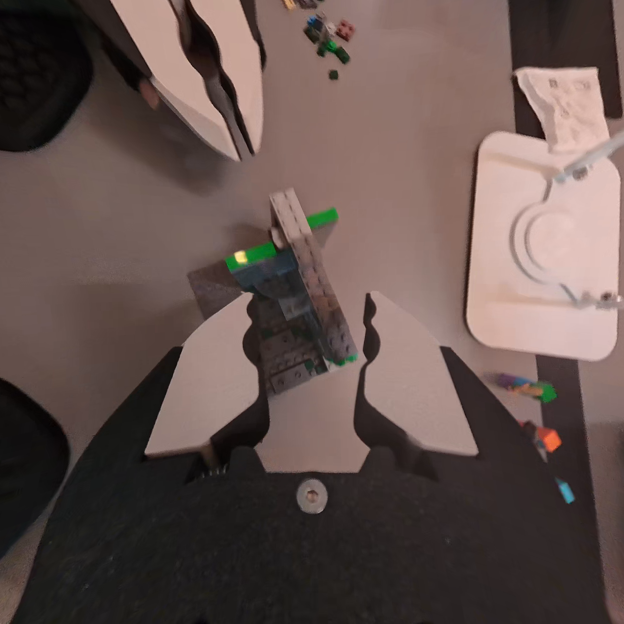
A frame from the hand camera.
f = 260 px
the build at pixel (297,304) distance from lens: 0.23 m
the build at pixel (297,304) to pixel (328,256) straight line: 0.06 m
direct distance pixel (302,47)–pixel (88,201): 0.25 m
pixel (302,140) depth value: 0.26 m
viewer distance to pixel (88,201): 0.23 m
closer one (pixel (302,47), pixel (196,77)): pixel (196,77)
